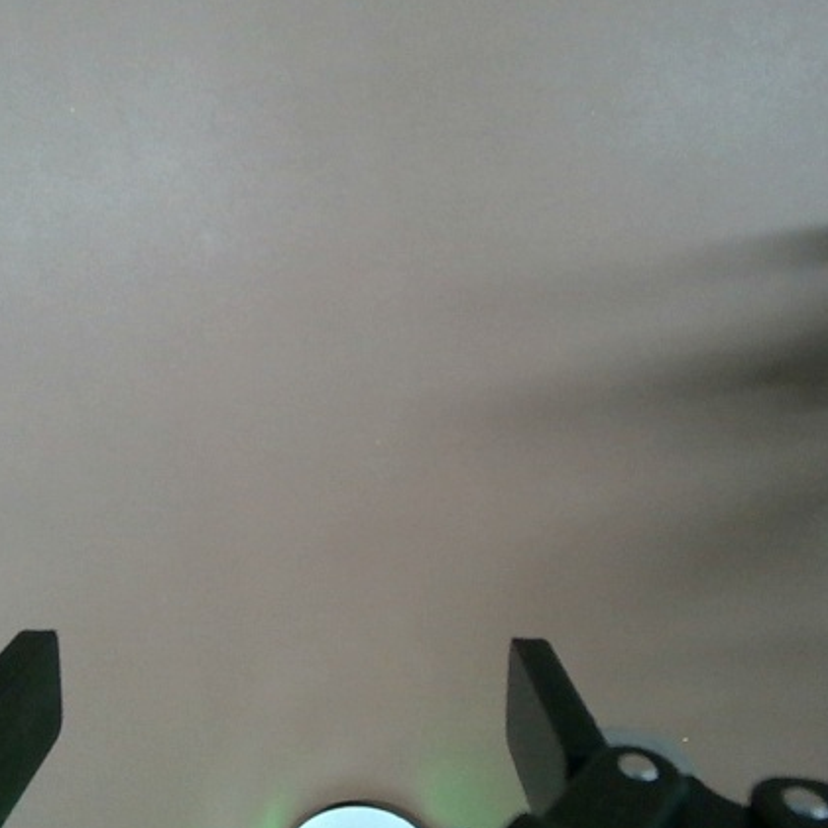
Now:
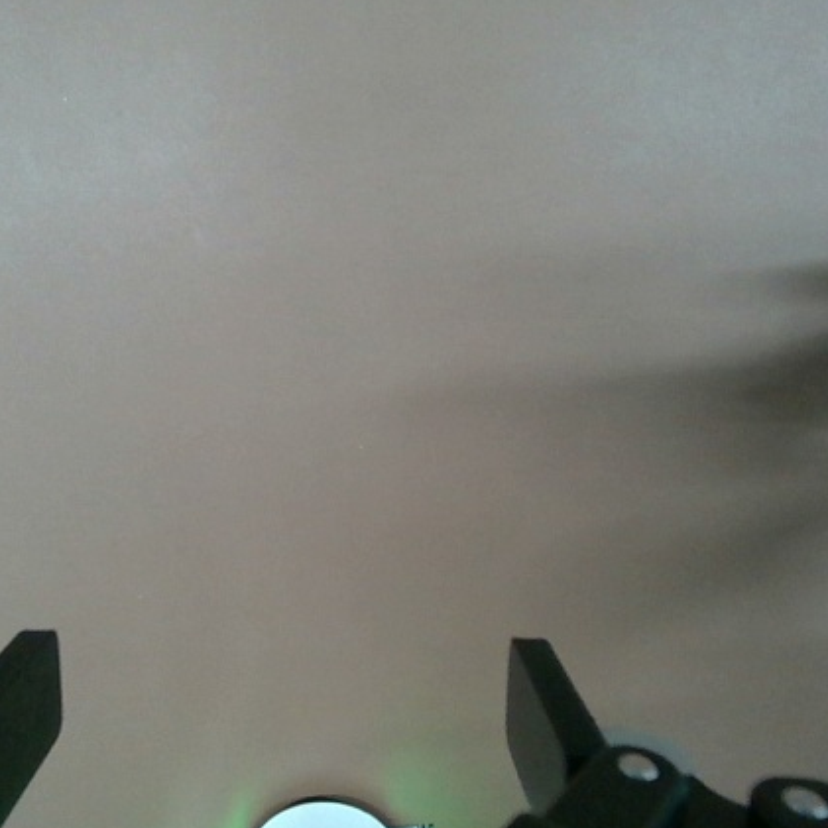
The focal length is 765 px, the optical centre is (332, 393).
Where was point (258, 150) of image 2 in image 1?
[262, 149]
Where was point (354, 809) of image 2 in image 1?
[388, 813]
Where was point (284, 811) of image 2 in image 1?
[317, 816]
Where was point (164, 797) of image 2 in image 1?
[196, 804]
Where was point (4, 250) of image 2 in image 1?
[19, 261]
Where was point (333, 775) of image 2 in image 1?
[366, 779]
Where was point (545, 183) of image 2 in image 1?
[552, 167]
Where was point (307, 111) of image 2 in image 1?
[309, 107]
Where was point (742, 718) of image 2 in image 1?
[789, 713]
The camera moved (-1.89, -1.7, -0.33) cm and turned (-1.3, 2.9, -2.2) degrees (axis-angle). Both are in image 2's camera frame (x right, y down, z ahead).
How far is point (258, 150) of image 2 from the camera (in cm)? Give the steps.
Match in image 1: (262, 149)
Lens distortion: small
With the camera's turn undone = (262, 149) rotated by (1.3, -2.9, 2.2) degrees = (232, 125)
Shift in x = 232 - 258 = -26 px
Pixels from centre = 232 - 332 = -100 px
Depth = (focal length × move right - pixels from centre × move ahead) / shift = (765 × (-1.89) - (-100) × (-0.33)) / (-26) = (-1445.85 - 33) / (-26) = -1478.85 / (-26) = 56.9 cm
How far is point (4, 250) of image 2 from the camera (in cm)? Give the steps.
Match in image 1: (19, 261)
Lens distortion: small
With the camera's turn undone = (19, 261) rotated by (1.3, -2.9, 2.2) degrees = (-23, 227)
Shift in x = -23 - 4 = -27 px
Pixels from centre = -23 - 332 = -355 px
Depth = (focal length × move right - pixels from centre × move ahead) / shift = (765 × (-1.89) - (-355) × (-0.33)) / (-27) = (-1445.85 - 117.15) / (-27) = -1563 / (-27) = 57.9 cm
